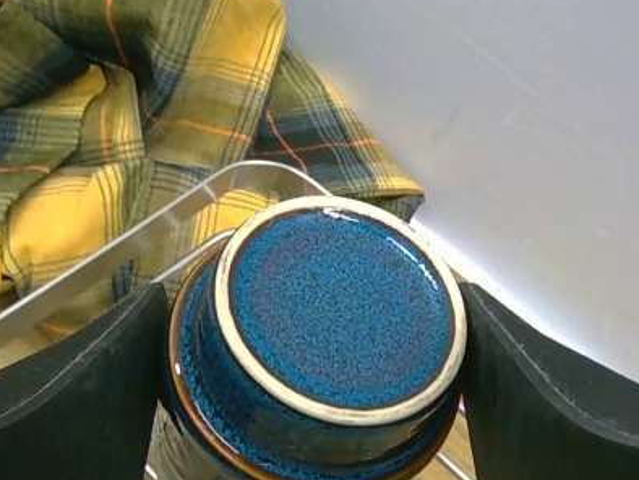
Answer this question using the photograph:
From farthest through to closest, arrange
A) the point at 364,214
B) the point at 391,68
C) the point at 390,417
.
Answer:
the point at 391,68 → the point at 364,214 → the point at 390,417

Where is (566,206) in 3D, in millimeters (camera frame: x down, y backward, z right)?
(-16, -309, 122)

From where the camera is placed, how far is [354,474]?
112 millimetres

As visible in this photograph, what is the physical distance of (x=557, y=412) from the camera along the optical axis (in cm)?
7.7

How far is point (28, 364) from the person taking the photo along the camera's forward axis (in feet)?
0.331

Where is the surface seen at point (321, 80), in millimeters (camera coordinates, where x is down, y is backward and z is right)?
(-90, -357, 1)

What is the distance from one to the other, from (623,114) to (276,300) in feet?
0.710

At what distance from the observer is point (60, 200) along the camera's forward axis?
0.819ft

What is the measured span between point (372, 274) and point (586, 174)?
0.210 metres

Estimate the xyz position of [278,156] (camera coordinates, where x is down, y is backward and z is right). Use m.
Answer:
(-0.041, -0.314, -0.020)

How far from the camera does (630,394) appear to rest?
0.272 ft

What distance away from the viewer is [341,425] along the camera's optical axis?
0.102 meters

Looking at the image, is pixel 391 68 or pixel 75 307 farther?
pixel 391 68

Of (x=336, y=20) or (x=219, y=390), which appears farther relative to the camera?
(x=336, y=20)

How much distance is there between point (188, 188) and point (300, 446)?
17.7 cm

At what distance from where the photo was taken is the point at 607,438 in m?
0.063

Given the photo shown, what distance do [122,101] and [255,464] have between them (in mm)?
223

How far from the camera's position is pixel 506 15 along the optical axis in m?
0.274

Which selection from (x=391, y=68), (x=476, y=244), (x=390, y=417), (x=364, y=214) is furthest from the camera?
(x=476, y=244)

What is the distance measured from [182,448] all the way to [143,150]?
7.25 inches

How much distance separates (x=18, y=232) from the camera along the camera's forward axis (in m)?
0.238

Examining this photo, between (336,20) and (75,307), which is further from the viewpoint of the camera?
(336,20)

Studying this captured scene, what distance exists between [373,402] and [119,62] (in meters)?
0.234
